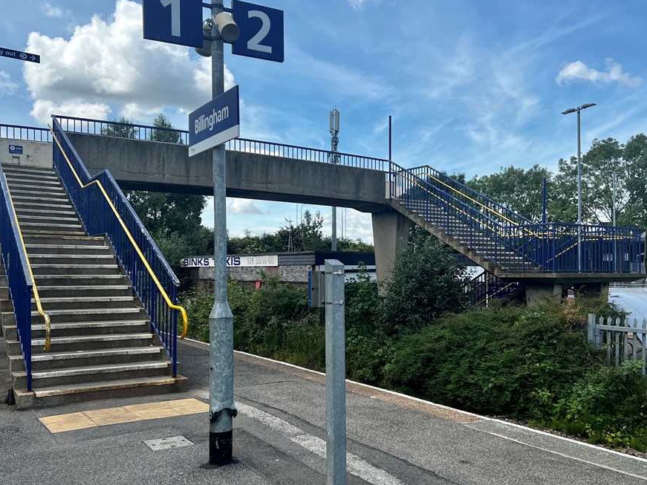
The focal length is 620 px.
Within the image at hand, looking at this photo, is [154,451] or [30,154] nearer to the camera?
[154,451]

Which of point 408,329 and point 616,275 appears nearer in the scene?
point 408,329

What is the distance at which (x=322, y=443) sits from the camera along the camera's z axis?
6.29 meters

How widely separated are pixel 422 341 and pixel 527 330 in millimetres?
1933

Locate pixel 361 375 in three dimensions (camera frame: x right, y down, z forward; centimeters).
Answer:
(70, 243, 1115)

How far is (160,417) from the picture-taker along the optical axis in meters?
7.33

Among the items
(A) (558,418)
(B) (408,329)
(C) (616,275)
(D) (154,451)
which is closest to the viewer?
(D) (154,451)

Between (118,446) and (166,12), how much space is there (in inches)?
166

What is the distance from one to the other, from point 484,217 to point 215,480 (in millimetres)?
12268

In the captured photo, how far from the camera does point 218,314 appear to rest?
5619 millimetres

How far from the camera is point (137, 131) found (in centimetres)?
1902

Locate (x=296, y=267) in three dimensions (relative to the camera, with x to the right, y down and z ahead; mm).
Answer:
(-739, 715, 17313)

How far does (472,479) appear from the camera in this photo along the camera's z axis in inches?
205

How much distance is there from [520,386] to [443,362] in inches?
62.0

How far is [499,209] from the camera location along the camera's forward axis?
1816 cm

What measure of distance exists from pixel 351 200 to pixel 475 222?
14.0ft

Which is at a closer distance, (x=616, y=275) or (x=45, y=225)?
(x=45, y=225)

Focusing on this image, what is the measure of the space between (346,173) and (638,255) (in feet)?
28.6

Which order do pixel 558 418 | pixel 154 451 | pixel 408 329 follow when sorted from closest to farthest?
pixel 154 451, pixel 558 418, pixel 408 329

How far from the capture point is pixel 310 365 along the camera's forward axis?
1211 cm

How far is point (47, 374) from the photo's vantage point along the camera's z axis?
8.25m

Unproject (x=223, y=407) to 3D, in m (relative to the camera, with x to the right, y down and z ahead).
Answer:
(-0.89, 1.49, 5.55)

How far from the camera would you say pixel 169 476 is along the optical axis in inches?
210
